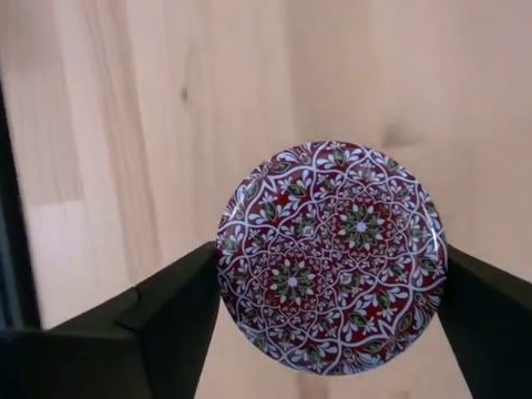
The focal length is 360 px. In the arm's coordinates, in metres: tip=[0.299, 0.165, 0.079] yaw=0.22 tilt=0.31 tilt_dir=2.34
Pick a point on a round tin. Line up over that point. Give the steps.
Round tin: pixel (330, 255)
Spot straight below the gripper: (330, 258)
Error right in the picture ≈ 0.001 m
Error up in the picture ≈ 0.006 m
Picture right, in the arm's axes = (cos(yaw), sin(yaw)) = (cos(0.22), sin(0.22)) = (0.976, 0.218)
Picture up, in the arm's axes = (-sin(yaw), cos(yaw)) = (-0.218, 0.976)
Move = error right · picture right + error up · picture up = 0.001 · (0.976, 0.218) + 0.006 · (-0.218, 0.976) = (0.000, 0.006) m
Goal = tip + move = (0.299, 0.165) + (0.000, 0.006) = (0.299, 0.171) m
Length of the move = √(0.000² + 0.006²) = 0.006 m
Already lined up (within 0.02 m)? 0.006 < 0.02, so yes
